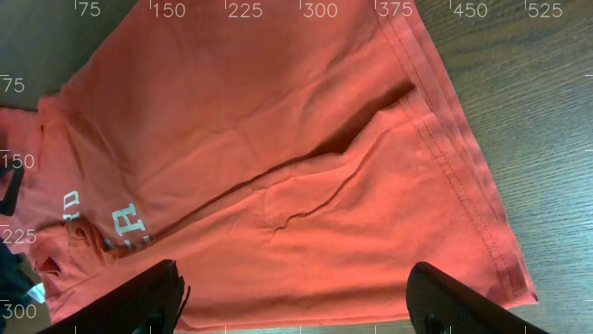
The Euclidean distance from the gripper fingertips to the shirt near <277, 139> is 17.2 cm.
